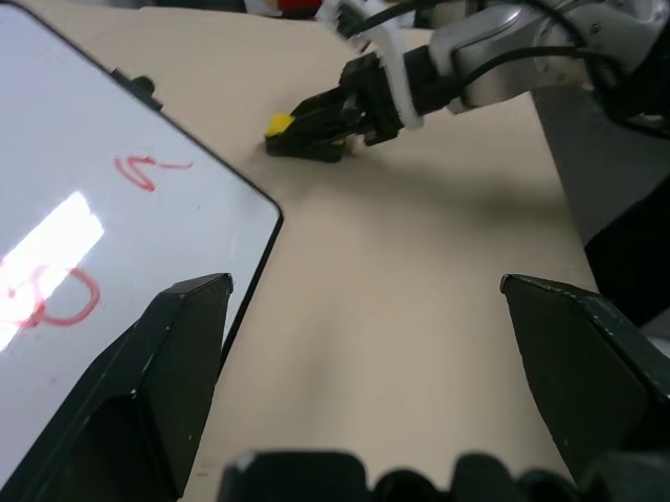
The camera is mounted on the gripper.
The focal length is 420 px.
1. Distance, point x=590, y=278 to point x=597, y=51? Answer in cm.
15.7 cm
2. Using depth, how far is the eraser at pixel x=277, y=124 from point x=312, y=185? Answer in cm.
7.2 cm
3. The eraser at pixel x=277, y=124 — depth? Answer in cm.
36.5 cm
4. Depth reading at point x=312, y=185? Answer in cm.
33.8 cm
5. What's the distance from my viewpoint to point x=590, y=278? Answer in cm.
30.2 cm
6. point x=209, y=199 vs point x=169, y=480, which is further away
point x=209, y=199
